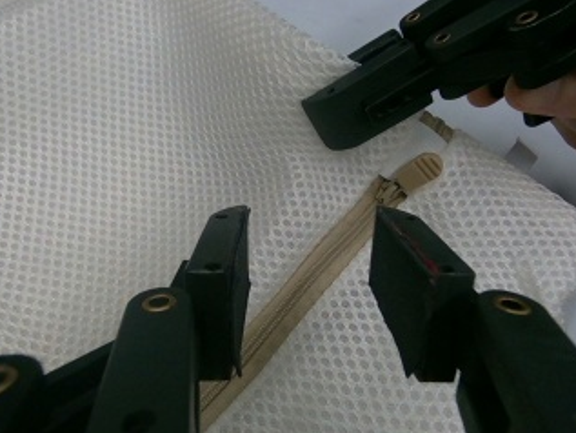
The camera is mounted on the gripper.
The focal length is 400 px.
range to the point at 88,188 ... 6 inches
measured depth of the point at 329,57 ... 6 inches
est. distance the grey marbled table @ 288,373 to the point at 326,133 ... not found
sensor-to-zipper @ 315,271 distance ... 6 inches
